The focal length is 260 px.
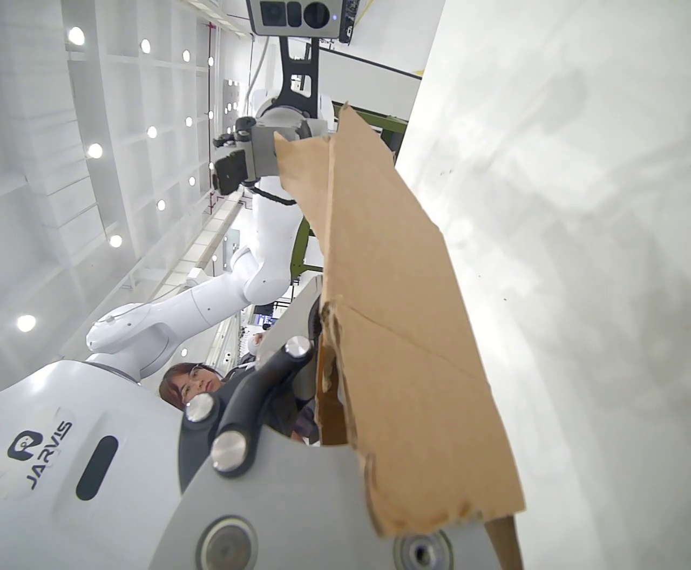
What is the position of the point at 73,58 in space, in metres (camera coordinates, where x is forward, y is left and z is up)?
(3.280, 3.789, 3.126)

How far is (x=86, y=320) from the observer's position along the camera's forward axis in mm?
4167

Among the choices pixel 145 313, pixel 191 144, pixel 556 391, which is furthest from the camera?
pixel 191 144

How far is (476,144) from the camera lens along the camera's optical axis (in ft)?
0.985

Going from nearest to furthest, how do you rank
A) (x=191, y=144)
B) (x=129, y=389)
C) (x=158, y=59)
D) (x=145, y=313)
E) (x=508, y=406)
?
(x=508, y=406), (x=129, y=389), (x=145, y=313), (x=158, y=59), (x=191, y=144)

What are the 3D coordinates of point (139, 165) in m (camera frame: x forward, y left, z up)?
(4.852, 3.801, 2.078)

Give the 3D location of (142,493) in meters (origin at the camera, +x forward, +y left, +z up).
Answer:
(0.284, 0.231, -0.267)

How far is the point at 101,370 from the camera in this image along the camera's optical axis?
0.367 meters

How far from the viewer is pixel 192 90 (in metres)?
5.788

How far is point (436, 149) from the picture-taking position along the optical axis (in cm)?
39.4

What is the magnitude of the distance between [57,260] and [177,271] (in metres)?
2.298

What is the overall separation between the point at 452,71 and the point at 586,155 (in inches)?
11.32

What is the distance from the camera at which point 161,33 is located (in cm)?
453.1

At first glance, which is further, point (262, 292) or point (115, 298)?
point (115, 298)

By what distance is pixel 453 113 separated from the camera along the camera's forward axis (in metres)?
0.355

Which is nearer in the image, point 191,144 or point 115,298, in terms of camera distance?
point 115,298

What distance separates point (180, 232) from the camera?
20.514 feet

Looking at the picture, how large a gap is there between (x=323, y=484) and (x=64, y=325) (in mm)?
5794

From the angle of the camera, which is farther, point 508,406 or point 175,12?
point 175,12

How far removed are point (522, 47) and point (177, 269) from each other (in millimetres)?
6916

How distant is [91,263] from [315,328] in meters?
5.898

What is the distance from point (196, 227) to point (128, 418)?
23.589 ft

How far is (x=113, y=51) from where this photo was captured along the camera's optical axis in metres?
3.754
